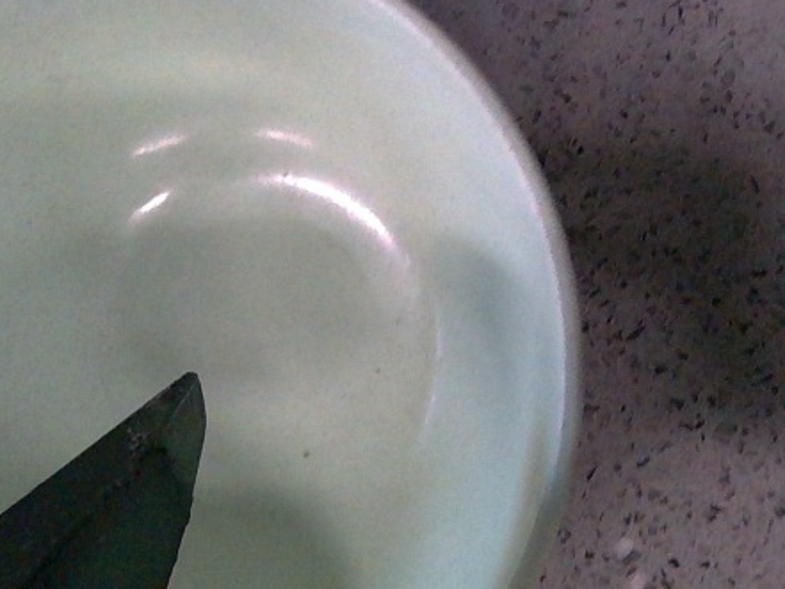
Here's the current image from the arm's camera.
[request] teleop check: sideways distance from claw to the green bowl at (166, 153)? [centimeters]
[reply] left: 6.4
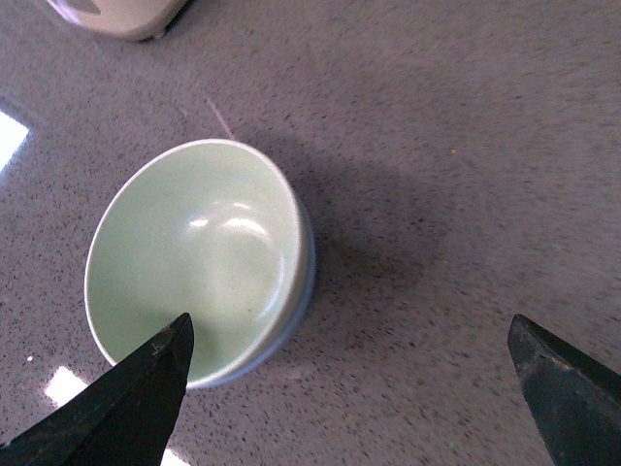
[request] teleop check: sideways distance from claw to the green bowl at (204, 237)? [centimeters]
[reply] left: 8.4
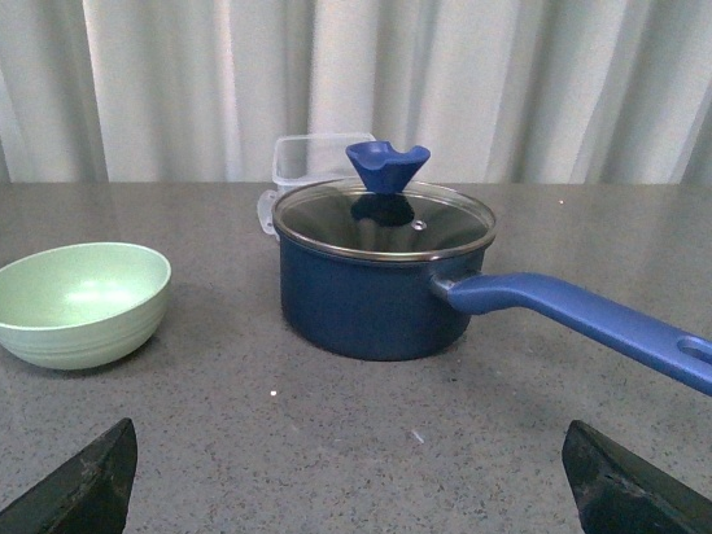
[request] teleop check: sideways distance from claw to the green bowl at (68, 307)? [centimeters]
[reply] left: 20.0
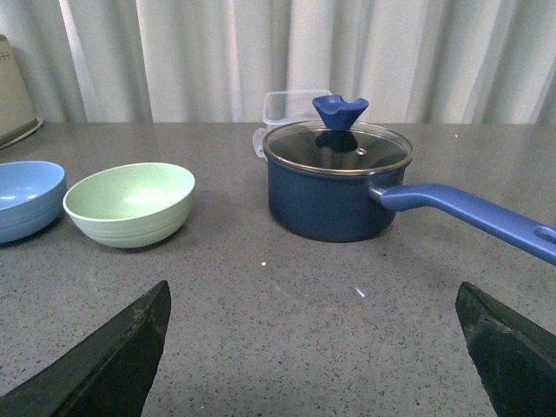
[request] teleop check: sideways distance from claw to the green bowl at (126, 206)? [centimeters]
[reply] left: 19.9
